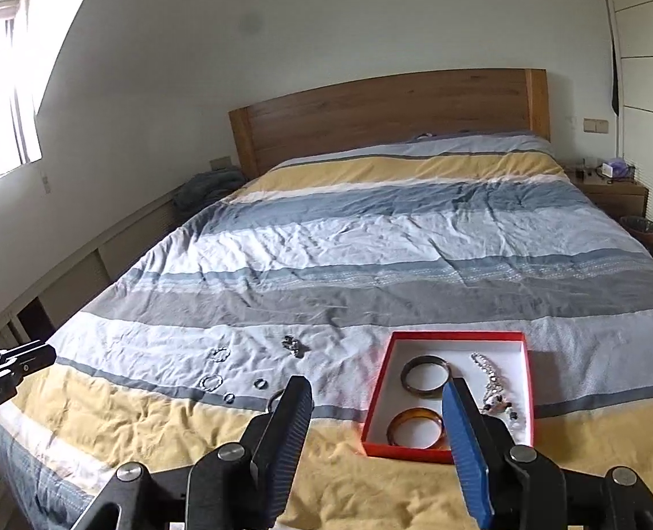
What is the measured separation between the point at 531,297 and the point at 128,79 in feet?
7.444

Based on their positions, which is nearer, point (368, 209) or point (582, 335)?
point (582, 335)

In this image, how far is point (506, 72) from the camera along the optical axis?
150.9cm

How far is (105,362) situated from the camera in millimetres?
686

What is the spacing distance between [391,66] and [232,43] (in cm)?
100.8

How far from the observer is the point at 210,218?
5.131ft

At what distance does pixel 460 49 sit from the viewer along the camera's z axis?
1.566 meters

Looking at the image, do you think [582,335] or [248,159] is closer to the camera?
[582,335]

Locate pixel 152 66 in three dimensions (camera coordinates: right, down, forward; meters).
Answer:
(-1.163, -1.291, 1.826)

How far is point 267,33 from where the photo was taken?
1789mm

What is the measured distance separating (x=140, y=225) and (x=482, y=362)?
79.41 inches

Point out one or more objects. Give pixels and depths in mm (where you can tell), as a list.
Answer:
- amber bangle [414,426]
- nightstand [612,191]: 1312 mm
- dark bangle [424,375]

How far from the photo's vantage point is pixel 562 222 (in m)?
0.840

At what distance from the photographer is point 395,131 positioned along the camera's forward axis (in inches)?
72.02

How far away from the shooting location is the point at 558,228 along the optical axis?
0.815m

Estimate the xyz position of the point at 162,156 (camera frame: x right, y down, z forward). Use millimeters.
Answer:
(-1066, -705, 2036)

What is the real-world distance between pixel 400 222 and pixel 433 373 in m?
0.643

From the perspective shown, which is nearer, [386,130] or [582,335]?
[582,335]
